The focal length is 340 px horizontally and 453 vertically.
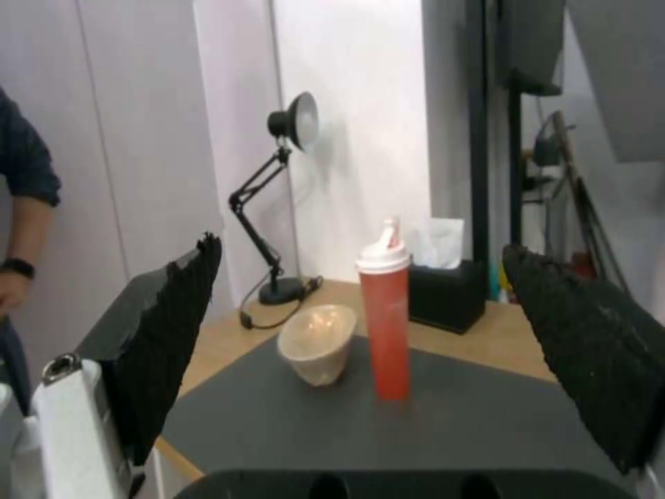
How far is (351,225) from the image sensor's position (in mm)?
1101

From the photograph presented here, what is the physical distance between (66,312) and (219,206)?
0.613m

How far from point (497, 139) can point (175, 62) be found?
1250 mm

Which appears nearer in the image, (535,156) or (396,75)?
(396,75)

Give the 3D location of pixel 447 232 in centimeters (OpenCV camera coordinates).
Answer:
(27.1, -2.9, 79.7)

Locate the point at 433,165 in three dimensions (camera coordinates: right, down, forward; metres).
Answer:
(0.277, -0.172, 0.933)

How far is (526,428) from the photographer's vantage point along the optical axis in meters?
0.471

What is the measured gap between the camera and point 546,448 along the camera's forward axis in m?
0.436

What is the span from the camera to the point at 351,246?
111.4cm

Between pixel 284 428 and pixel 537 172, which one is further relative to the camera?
pixel 537 172

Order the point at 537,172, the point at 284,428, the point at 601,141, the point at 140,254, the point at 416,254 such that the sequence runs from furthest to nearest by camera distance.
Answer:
the point at 601,141 > the point at 537,172 > the point at 140,254 > the point at 416,254 > the point at 284,428

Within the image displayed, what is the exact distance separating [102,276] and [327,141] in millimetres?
825

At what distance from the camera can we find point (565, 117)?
8.824ft

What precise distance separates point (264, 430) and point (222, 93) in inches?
44.02

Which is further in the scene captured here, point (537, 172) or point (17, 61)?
point (537, 172)

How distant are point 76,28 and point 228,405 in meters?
1.054

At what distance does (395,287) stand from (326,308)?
265 millimetres

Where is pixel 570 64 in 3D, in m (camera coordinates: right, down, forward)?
(1.862, -1.082, 2.617)

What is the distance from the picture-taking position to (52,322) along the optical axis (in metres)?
1.015

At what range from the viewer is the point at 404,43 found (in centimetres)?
89.8

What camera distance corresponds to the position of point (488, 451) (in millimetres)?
446

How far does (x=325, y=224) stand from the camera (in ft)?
3.843

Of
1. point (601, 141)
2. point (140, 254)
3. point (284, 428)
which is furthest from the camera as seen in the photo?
point (601, 141)
